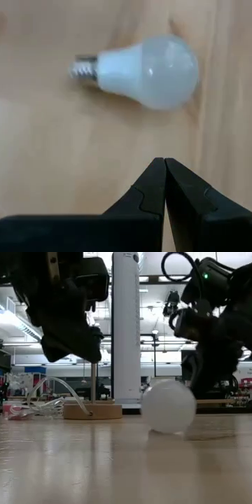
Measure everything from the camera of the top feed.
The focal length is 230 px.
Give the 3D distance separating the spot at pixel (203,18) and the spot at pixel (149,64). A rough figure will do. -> Approximately 13 cm.
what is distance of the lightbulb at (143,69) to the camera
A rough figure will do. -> Approximately 17 cm.
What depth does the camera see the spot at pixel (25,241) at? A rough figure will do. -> Approximately 4 cm.
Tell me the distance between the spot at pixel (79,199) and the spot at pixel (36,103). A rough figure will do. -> Approximately 8 cm.
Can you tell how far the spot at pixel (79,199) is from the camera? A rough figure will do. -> Approximately 17 cm.
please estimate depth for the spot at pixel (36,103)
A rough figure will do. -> Approximately 19 cm.
